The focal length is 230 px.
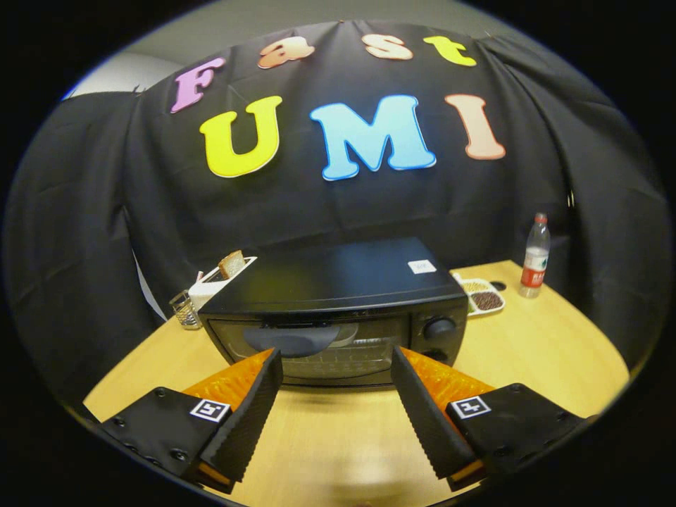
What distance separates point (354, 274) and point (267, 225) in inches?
21.16

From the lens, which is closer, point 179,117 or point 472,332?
point 472,332

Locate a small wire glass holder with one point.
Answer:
[186, 310]

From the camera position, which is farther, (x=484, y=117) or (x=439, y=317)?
(x=484, y=117)

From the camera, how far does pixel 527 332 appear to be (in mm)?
300

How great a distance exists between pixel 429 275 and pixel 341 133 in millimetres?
610

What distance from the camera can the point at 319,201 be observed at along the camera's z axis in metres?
0.71

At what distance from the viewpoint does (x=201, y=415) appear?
0.171 feet

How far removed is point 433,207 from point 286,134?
0.55 m

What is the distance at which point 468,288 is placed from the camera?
49.3 centimetres

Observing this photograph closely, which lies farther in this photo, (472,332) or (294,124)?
(294,124)

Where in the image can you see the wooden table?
(538, 352)

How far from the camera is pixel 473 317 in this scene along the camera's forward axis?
397 mm

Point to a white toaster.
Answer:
(213, 282)

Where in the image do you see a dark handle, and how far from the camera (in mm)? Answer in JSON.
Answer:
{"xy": [293, 340], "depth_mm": 211}

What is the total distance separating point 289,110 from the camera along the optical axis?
0.62 m

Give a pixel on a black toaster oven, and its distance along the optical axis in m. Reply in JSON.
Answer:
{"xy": [334, 310], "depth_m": 0.224}

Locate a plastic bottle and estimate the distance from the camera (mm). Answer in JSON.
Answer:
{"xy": [534, 257], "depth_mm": 376}

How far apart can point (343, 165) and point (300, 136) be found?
182 millimetres

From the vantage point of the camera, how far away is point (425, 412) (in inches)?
2.76

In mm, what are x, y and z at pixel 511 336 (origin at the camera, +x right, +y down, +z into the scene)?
(319, 170, 308)

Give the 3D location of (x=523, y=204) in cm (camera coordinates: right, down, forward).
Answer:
(67.3, -21.4, 62.2)

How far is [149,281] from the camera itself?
2.737 ft
